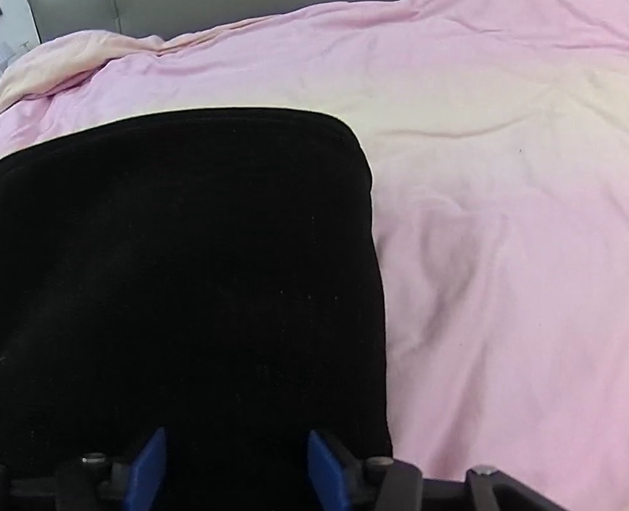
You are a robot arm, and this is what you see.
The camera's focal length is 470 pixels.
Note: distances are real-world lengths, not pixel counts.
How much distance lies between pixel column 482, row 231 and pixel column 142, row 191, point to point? Approximately 20.7 cm.
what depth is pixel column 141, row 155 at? 23.1 cm.
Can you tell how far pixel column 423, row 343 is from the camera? That's 24.3 cm.
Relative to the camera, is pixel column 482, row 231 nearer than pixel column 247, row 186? no
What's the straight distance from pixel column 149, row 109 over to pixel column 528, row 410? Approximately 53.7 cm.
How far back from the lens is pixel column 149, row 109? It's 55.8 cm away.
